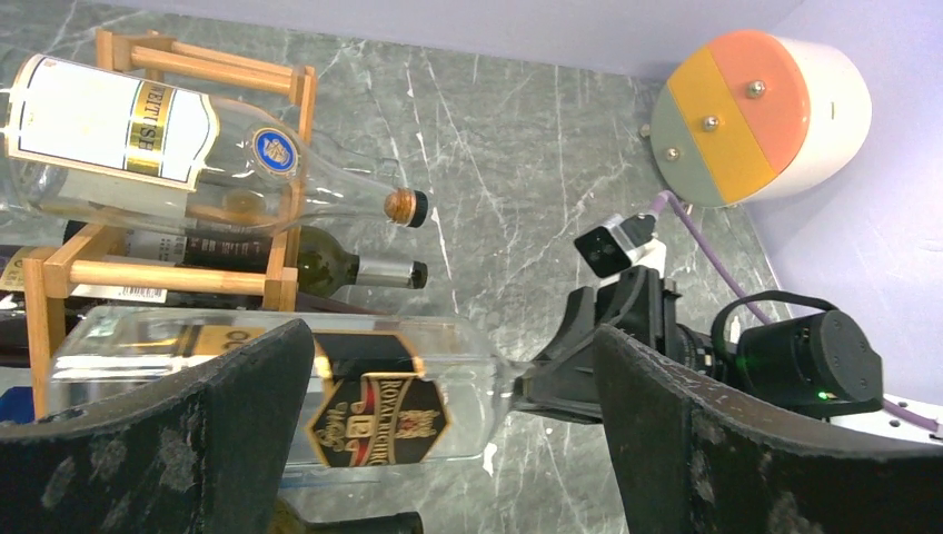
Sideways direction for the wine rack near x=60, y=267 to reach alignment with the gripper, in image terms: right.
Seen from the camera, the offset of the wine rack near x=60, y=267 from the wine bottle near x=191, y=166 is 0.06 meters to the left, 0.05 meters down and 0.02 meters back.
